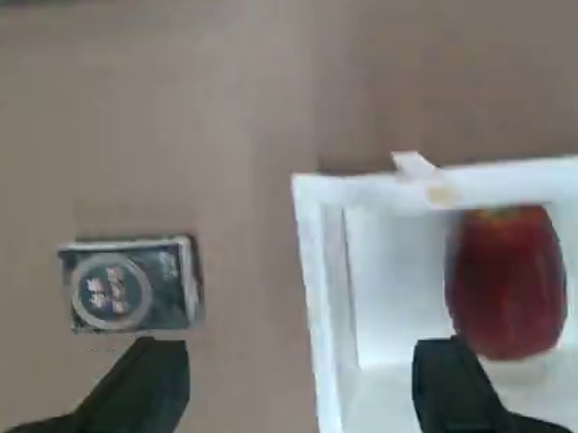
**So how far away from us is pixel x=411, y=314 in this picture?**
It's 34.0 centimetres away.

**So how far away from us is pixel x=298, y=109 in this picture?**
It's 31.7 centimetres away.

**So how far away from us is pixel x=346, y=376 in this picture?**
It's 31.5 centimetres away.

**So how far away from us is pixel x=73, y=340 in this picture?**
It's 36.5 centimetres away.

**So how far away from us is pixel x=264, y=212 in this picture?**
It's 33.3 centimetres away.

